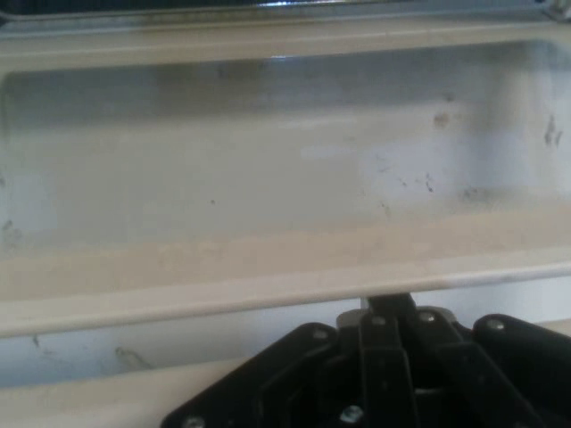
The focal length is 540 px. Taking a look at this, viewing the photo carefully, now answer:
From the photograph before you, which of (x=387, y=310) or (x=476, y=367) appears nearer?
(x=476, y=367)

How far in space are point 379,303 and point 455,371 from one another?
4.3 cm

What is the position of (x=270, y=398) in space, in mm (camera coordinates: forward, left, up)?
(112, 3, -38)

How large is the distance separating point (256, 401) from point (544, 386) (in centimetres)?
6.9

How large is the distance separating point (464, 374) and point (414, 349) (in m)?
0.025

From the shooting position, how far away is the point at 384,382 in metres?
0.105

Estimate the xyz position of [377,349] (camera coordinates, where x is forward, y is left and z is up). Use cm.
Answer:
(11.5, -1.9, -2.9)

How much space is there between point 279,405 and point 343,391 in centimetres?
2.3

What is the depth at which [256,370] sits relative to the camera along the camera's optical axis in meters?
0.118

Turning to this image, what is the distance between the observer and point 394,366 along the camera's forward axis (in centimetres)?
11.0

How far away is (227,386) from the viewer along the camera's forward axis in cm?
11.2

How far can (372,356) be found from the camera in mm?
113

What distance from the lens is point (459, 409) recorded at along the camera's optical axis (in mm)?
107

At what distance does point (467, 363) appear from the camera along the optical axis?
0.111m

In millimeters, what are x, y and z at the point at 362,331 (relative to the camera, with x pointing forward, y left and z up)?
(132, -19, -29)

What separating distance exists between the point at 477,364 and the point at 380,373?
20 mm

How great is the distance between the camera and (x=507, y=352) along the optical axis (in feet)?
0.429

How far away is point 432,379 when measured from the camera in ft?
0.398

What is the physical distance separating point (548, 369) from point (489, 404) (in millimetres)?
36
